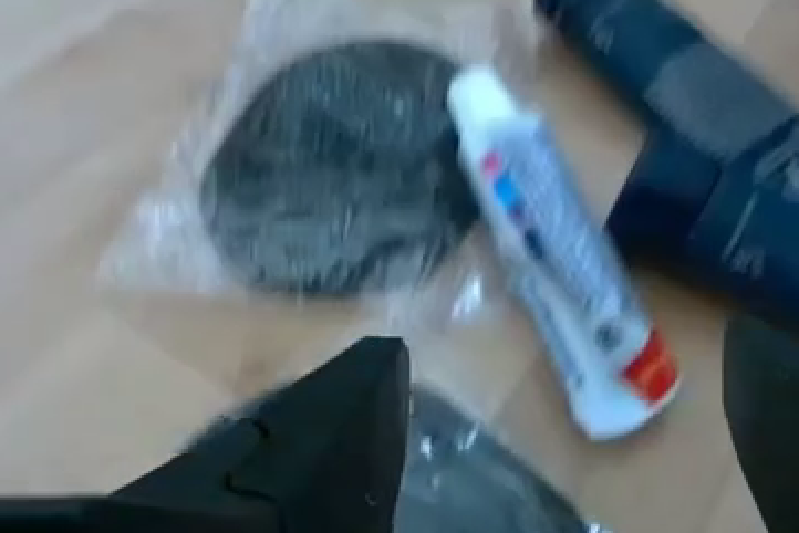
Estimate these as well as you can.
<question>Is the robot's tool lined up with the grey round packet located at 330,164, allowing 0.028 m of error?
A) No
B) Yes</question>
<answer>A</answer>
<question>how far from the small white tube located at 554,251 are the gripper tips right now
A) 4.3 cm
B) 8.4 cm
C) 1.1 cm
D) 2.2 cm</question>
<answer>A</answer>
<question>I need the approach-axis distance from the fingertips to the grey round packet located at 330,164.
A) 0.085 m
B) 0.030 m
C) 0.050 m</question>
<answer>A</answer>
